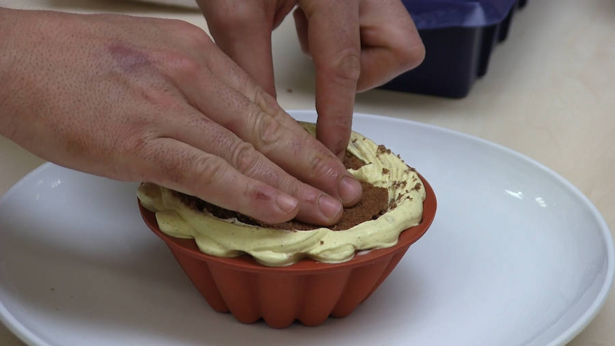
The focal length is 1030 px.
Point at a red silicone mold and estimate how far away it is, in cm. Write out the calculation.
Pixel: (292, 281)
Edges: (194, 283), (391, 271)
Span in pixels = sqrt((391 - 194)^2 + (283 - 271)^2) = 197 px
True span: about 11.5 cm
Depth = focal length * true span / span in pixels = 1030 * 11.5 / 197 = 60.1 cm
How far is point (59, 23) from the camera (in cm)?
57.9
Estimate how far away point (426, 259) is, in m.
0.682
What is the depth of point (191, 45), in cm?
61.3
